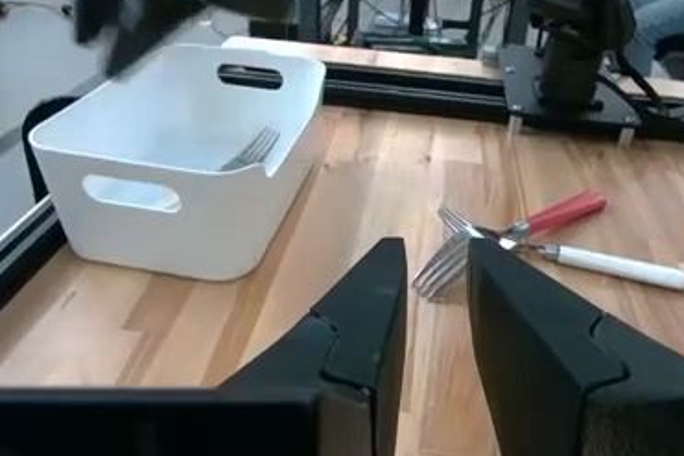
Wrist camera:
Would moving the gripper right in the camera's view bring it closer to the red handle?
Answer:
Yes
Would it be wrong to say the gripper is to the right of the red handle in the wrist camera image?
Answer:
Yes
